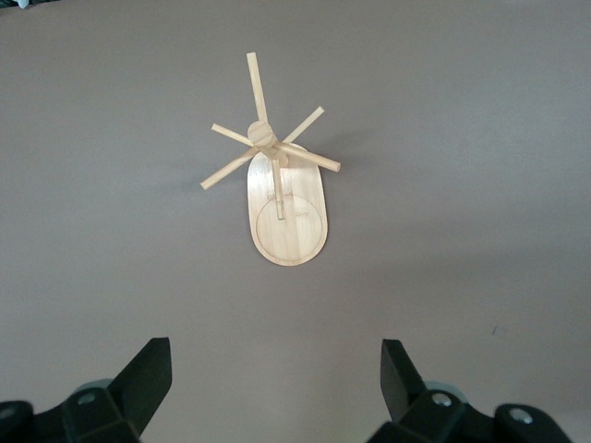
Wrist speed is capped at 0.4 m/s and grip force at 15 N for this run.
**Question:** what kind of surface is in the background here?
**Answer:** It's a plain, flat grey surface.

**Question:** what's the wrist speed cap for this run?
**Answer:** The wrist speed is capped at 0.4 m/s.

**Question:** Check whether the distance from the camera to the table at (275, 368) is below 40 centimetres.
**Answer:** Nope

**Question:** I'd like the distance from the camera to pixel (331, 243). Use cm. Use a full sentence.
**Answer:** In camera coordinates, pixel (331, 243) has a depth of 65.4 centimetres.

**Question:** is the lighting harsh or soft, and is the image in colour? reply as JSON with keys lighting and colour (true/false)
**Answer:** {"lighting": "soft", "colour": true}

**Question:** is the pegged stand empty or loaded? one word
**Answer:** Empty

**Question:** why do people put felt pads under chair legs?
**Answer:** Felt pads keep the legs from scratching the floor and cut down on noise.

